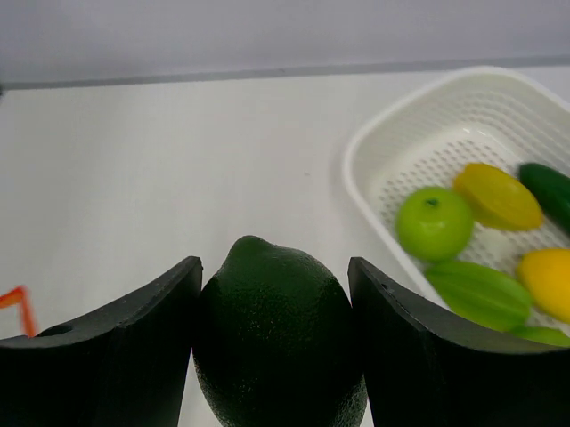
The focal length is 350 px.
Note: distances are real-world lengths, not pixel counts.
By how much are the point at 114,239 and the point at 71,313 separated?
0.369ft

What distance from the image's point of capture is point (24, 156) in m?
0.613

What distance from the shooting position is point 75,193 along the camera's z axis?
554 millimetres

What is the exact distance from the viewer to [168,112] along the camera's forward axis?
585 mm

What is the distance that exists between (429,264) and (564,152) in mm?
193

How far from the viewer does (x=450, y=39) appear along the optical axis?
1.620ft

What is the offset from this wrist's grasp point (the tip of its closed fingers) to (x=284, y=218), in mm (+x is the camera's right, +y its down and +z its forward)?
(3, -18, 316)

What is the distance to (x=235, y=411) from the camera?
0.347ft

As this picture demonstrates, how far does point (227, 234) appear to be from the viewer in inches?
18.56

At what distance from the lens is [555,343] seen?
29.6 centimetres

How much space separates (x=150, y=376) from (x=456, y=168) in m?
0.447

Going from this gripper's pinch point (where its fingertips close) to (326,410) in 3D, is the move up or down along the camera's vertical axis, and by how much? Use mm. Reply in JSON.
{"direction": "down", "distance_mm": 39}

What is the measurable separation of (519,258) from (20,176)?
2.486ft

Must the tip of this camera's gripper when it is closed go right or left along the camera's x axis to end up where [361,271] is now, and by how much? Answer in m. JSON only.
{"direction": "right", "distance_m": 0.032}

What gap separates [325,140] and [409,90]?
0.476 feet

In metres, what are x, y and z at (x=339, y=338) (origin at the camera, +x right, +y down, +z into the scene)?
(0.018, 0.040, 0.114)

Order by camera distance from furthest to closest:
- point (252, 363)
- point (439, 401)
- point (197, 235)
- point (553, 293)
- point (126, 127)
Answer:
point (126, 127)
point (197, 235)
point (553, 293)
point (252, 363)
point (439, 401)

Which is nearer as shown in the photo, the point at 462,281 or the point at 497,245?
the point at 462,281

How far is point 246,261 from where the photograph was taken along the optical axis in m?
0.130

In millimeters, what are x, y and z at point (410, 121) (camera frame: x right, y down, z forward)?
(151, -115, 418)

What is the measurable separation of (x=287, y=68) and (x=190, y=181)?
0.819 ft

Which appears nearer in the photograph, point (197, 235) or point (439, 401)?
point (439, 401)

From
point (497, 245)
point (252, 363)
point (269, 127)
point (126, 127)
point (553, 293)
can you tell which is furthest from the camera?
point (126, 127)

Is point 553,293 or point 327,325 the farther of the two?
point 553,293

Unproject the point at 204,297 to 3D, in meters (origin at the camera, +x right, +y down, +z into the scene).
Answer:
(-0.029, 0.030, 0.127)

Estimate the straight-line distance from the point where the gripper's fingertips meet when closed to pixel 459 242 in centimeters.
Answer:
27.0

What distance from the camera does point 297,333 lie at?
110 mm
